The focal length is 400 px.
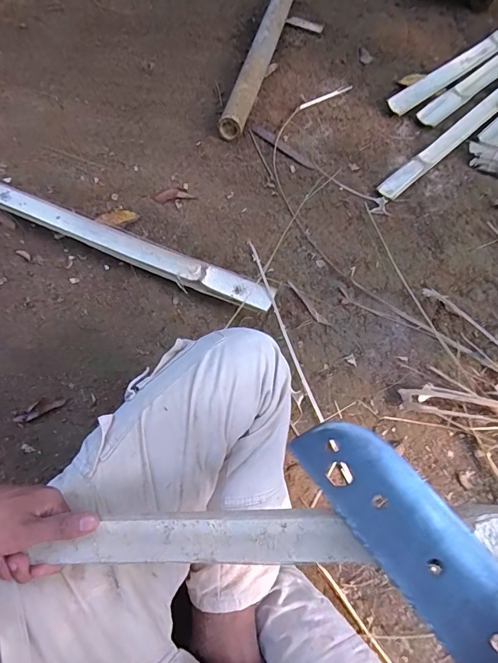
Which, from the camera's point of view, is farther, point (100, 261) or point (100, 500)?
point (100, 261)

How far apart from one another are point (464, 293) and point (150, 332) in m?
0.61

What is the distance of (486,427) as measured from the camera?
0.67 meters

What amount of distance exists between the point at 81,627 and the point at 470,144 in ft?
3.75

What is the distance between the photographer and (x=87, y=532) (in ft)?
1.10

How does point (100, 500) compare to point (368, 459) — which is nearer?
point (368, 459)

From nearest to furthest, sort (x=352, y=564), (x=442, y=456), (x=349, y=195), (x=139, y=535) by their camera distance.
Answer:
(x=139, y=535) → (x=352, y=564) → (x=442, y=456) → (x=349, y=195)

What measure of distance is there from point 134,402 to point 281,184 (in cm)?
65.6

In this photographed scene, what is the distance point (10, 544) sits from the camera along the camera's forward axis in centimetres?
31.7

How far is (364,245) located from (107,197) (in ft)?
1.85

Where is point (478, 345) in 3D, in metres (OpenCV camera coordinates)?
(0.424, 0.027, 0.767)

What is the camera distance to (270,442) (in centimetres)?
47.3

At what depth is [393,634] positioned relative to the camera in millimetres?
563

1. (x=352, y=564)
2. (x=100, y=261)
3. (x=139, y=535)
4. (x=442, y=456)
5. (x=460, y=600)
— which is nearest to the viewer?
(x=460, y=600)

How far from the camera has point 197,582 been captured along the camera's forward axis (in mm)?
467

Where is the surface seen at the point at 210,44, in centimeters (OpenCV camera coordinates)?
(-10.5, -77.1, 112.4)

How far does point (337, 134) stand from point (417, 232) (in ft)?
1.05

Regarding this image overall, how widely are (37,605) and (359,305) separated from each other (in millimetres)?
676

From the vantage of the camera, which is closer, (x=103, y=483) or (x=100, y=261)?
(x=103, y=483)

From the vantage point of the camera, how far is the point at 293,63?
1.11 m

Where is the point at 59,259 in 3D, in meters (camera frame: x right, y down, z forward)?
(-0.390, -0.147, 0.820)

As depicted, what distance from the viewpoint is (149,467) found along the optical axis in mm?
418

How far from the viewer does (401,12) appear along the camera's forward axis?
1.23 meters
